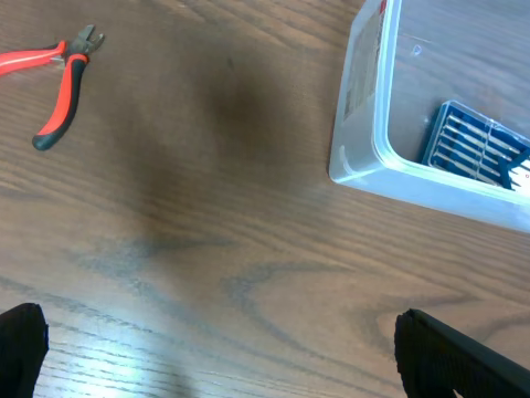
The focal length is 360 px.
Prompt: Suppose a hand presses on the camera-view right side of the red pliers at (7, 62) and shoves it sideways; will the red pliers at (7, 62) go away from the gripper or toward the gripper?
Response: away from the gripper

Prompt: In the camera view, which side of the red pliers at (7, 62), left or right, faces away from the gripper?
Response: left

